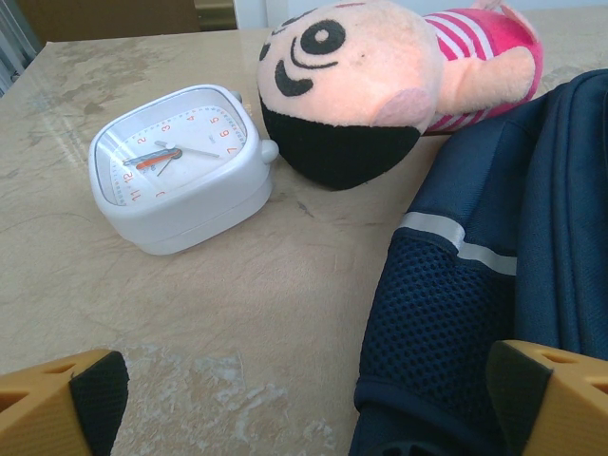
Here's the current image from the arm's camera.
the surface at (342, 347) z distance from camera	16.8 centimeters
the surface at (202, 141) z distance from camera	20.3 centimeters
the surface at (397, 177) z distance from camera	23.5 centimeters
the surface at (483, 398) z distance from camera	11.8 centimeters
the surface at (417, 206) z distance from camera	17.1 centimeters
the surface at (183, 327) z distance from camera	17.8 centimeters
